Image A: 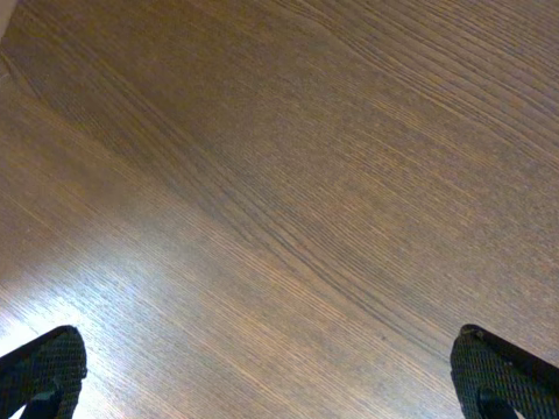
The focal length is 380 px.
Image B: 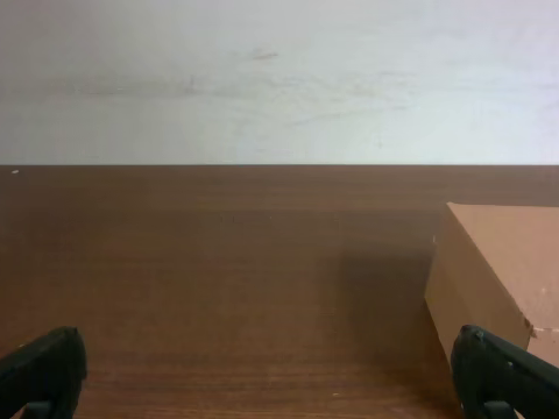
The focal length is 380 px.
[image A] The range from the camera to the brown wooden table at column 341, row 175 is 0.30 m.
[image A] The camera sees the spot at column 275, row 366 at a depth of 0.32 m.
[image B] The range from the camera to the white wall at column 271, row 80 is 0.57 m.
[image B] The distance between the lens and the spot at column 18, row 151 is 0.64 m.
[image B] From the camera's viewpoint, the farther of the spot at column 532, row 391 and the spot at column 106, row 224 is the spot at column 106, row 224.
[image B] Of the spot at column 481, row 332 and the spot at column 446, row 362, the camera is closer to the spot at column 481, row 332.
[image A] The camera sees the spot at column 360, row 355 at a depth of 0.31 m.
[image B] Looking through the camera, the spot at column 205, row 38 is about 0.54 m away.
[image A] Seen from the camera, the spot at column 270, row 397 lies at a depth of 0.33 m.
